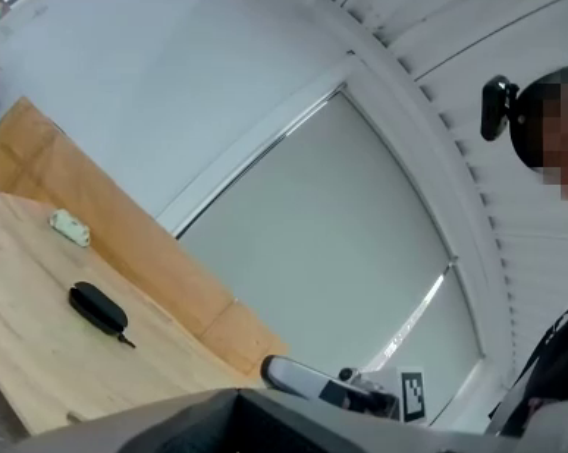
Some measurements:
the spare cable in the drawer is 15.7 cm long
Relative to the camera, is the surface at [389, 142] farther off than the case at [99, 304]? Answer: yes
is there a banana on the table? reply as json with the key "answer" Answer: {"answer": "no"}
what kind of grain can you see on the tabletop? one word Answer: wood
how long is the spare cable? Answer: 15.7 cm long
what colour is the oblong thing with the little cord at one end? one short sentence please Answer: it's black.
